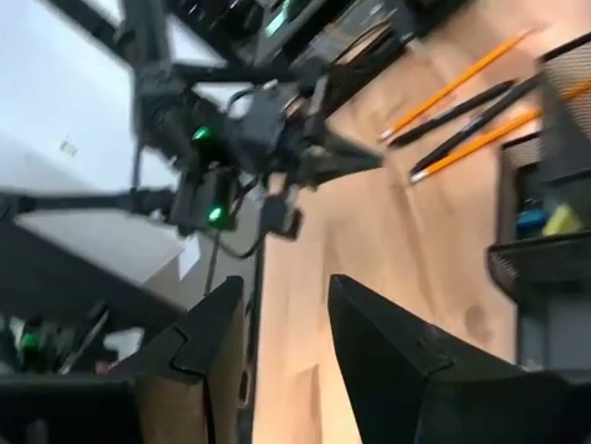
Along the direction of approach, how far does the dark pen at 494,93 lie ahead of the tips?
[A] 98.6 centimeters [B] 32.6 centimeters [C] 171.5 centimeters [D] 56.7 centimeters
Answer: [B]
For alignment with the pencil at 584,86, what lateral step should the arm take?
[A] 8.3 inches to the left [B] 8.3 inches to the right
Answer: [B]
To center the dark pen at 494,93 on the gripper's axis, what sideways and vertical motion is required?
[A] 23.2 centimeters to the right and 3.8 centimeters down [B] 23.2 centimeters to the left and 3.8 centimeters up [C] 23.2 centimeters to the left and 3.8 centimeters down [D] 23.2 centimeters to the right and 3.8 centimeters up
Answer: [D]
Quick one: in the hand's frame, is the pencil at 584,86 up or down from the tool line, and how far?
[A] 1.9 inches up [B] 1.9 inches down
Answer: [A]
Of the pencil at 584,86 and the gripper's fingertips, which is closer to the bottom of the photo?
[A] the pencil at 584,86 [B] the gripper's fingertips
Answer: [B]
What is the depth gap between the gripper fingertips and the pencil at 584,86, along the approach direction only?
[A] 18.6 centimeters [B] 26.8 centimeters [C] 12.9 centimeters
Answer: [A]
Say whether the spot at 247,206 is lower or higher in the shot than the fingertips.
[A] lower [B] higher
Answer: [B]
